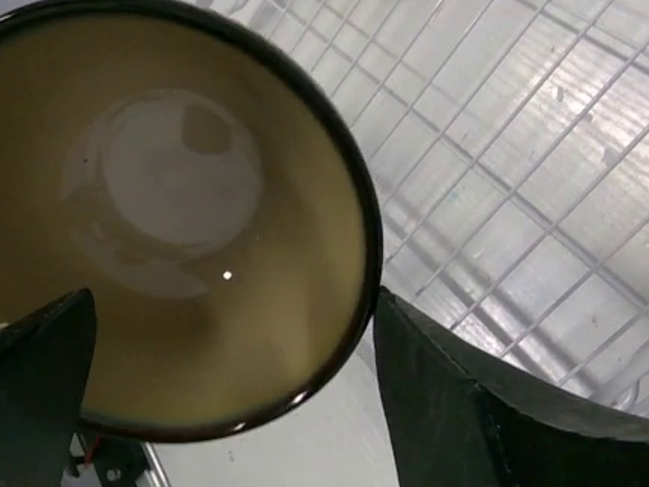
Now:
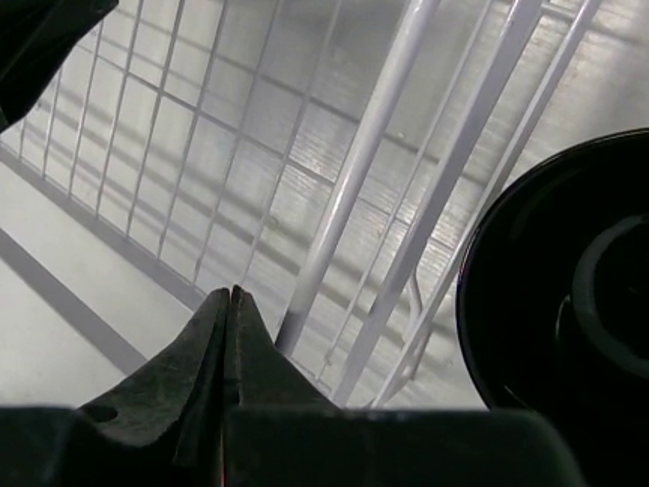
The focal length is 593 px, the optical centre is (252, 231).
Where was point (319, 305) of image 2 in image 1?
hidden
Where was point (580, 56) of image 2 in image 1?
out of view
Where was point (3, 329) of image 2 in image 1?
hidden
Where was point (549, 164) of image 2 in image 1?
out of view
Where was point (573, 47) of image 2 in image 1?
out of view
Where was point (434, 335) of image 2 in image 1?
hidden
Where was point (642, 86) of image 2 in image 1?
out of view
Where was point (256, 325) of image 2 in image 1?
on the gripper
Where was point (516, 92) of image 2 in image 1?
out of view
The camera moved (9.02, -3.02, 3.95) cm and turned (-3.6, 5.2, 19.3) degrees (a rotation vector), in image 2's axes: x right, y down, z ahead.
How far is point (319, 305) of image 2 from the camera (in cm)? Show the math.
Match in image 1: hidden, so can't triangulate
Estimated depth ≈ 30.4 cm
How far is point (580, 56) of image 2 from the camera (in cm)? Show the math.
Match in image 1: out of view, so can't triangulate
Estimated depth ≈ 21.1 cm
